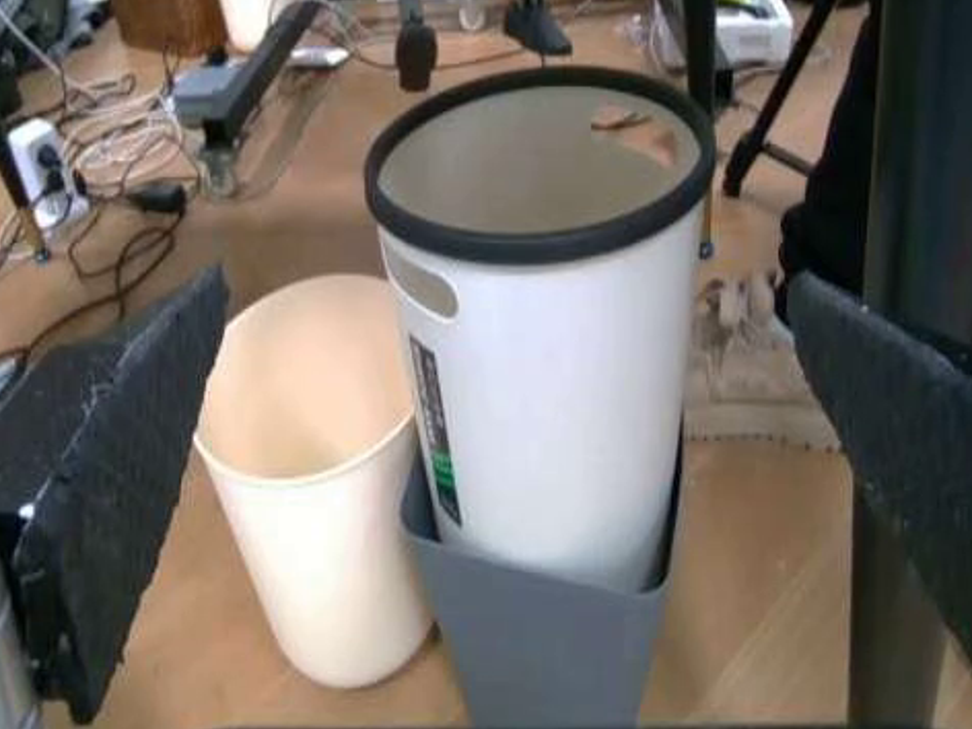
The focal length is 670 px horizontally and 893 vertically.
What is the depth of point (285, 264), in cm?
121.6
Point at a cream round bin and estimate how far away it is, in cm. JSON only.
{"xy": [307, 431], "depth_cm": 72.5}
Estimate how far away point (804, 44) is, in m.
1.00
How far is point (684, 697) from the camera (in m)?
0.62
